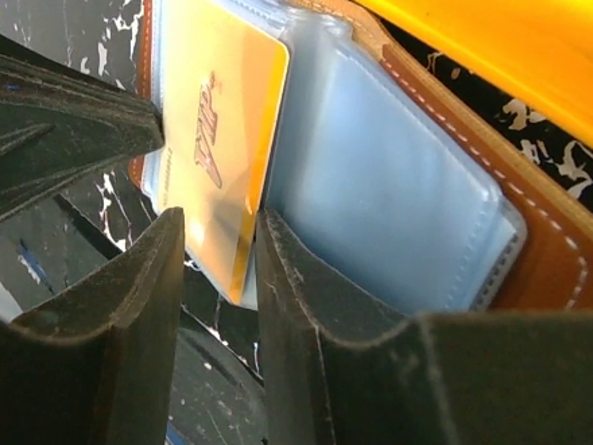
Toward the gold credit card at (224, 65), does the card holder at (574, 266) need to move up or down in the image?
up
Compared with the gold credit card at (224, 65), is the card holder at (574, 266) farther from the camera or closer to it?
closer
which way from the card holder at (574, 266) are the jaws in the image, right or left?
left
To reach the card holder at (574, 266), which way would the gold credit card at (224, 65) need to slide across the image, right or left?
right
